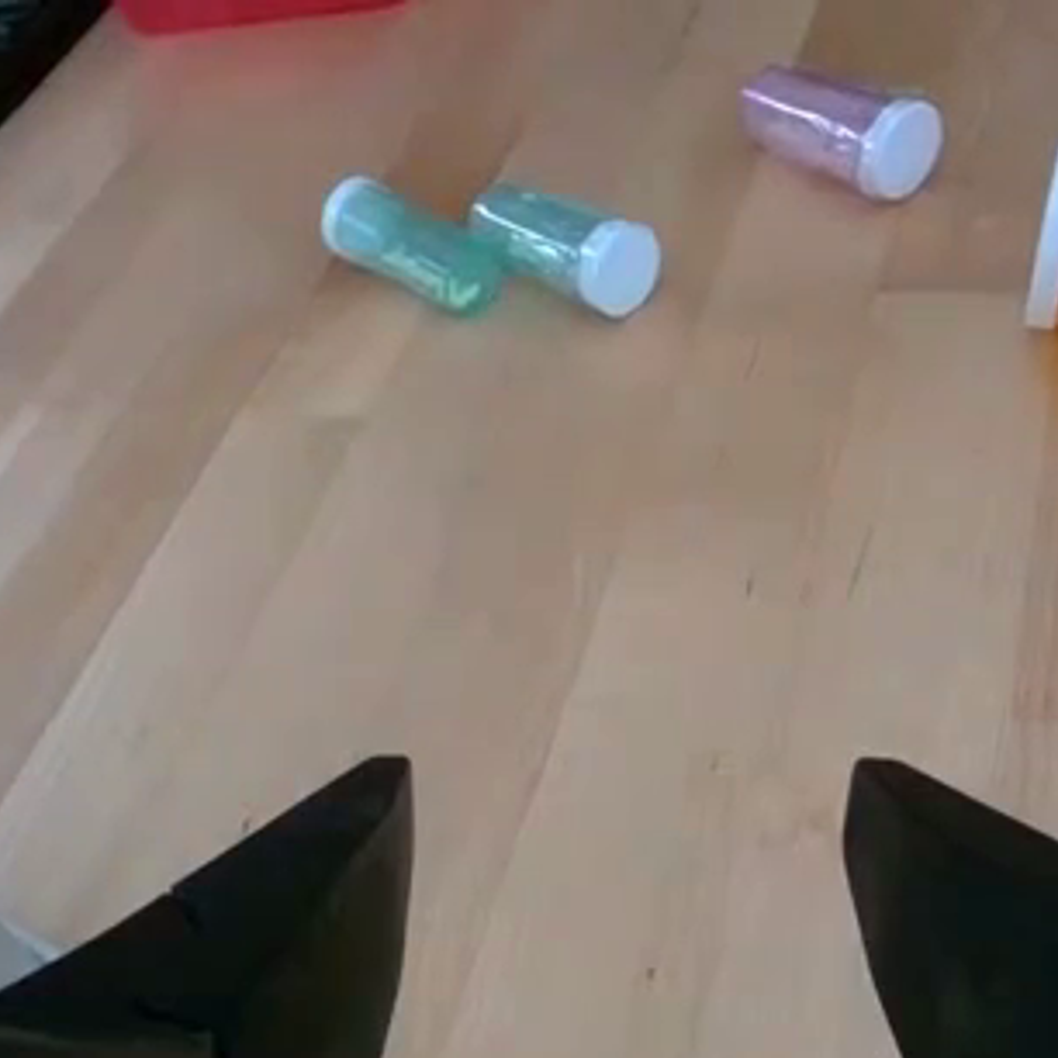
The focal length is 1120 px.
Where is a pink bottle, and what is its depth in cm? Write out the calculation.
Location: (848, 133)
Edges: (827, 176), (849, 85)
Size in pixels = sqrt((849 - 827)^2 + (176 - 85)^2) = 94 px
Physical size: about 2.7 cm
Depth = focal length * physical size / size in pixels = 1120 * 2.7 / 94 = 32.2 cm
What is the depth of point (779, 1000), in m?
0.214
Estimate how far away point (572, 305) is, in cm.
35.1
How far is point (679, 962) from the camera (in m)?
0.223
